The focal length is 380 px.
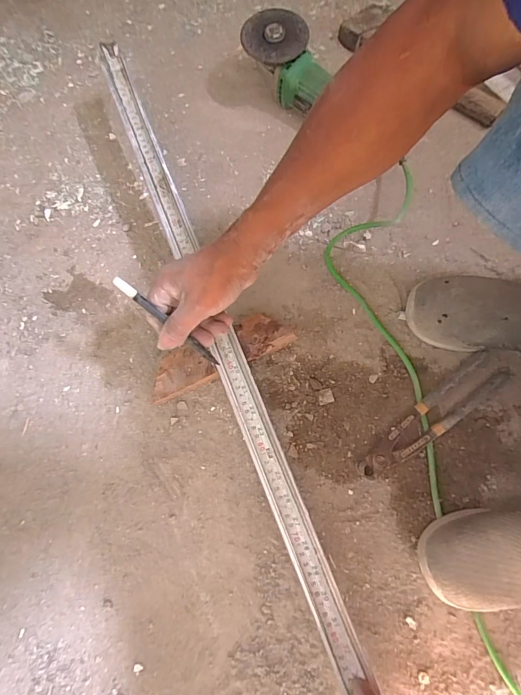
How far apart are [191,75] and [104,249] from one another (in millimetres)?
352

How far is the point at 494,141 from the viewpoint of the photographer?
0.778 feet

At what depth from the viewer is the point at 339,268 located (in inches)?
21.07

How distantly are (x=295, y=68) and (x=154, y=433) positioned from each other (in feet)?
1.818

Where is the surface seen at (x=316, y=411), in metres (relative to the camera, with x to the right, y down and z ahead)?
(0.071, 0.083, 0.485)

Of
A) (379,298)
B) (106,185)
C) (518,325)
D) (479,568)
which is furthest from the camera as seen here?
(106,185)

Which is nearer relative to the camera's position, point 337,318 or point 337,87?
point 337,87

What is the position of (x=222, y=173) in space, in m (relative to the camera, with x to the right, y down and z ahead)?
(-0.060, -0.272, 0.589)

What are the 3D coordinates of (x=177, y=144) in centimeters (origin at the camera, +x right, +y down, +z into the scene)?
(-13.5, -32.8, 60.7)

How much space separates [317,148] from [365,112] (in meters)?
0.041

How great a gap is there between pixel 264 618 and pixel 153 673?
133 mm

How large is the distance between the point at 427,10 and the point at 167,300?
29.1cm

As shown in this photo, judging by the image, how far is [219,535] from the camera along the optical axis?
44.5cm

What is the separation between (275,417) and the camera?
48.1cm

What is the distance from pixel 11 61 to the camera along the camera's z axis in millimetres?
649

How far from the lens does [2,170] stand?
59.2 centimetres

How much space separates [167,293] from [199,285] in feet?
0.133

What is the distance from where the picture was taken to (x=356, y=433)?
1.569 ft

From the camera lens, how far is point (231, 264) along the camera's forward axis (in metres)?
0.344

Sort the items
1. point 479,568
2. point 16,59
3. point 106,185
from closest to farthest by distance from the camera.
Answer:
point 479,568, point 106,185, point 16,59

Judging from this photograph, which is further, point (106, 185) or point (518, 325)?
point (106, 185)

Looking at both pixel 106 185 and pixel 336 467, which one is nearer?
pixel 336 467

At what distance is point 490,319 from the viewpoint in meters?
0.460
